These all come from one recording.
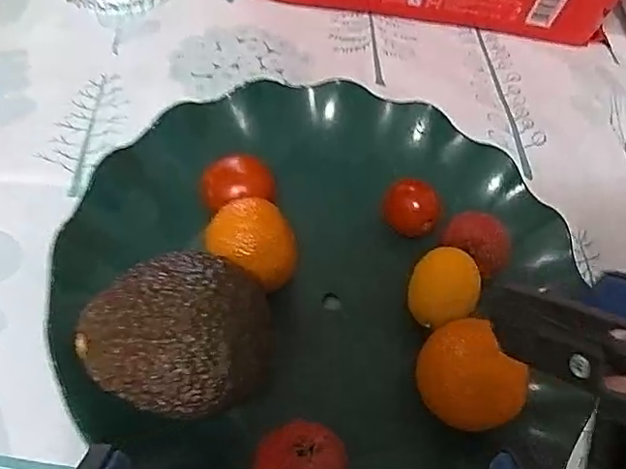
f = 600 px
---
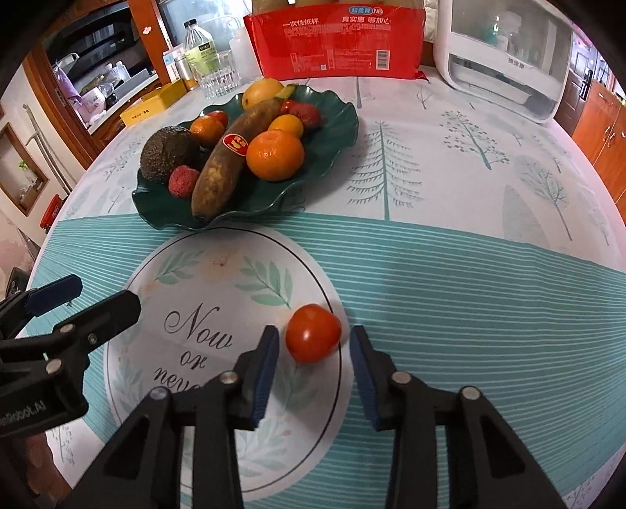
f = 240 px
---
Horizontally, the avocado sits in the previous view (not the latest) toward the left.
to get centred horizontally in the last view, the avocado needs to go right.
